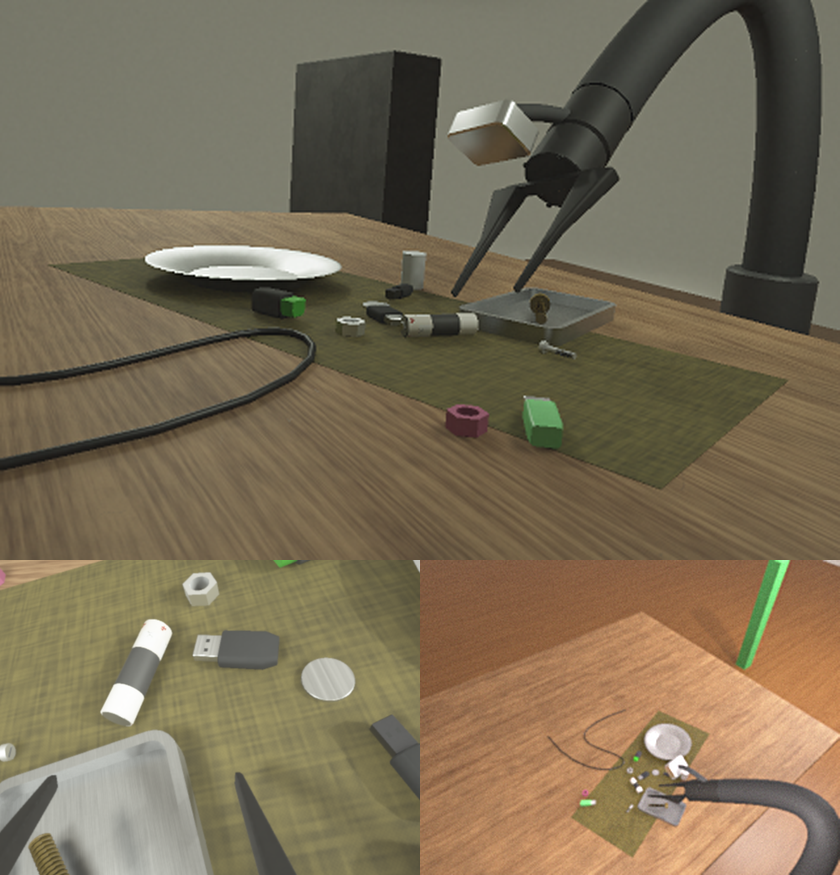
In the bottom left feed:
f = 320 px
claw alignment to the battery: 7 mm to the left / 23 mm up.
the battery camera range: 140 mm.
